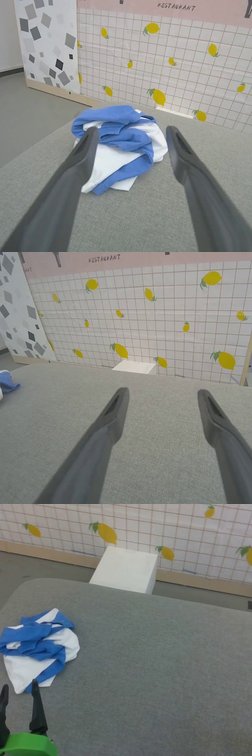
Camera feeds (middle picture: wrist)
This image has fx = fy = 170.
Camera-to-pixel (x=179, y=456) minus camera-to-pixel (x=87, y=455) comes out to 0.147 metres.
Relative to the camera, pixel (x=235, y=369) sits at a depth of 0.752 metres.
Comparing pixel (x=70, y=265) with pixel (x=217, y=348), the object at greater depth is pixel (x=70, y=265).
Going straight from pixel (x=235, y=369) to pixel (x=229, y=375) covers 0.043 metres.
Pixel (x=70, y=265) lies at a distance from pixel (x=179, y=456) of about 1.022 metres.
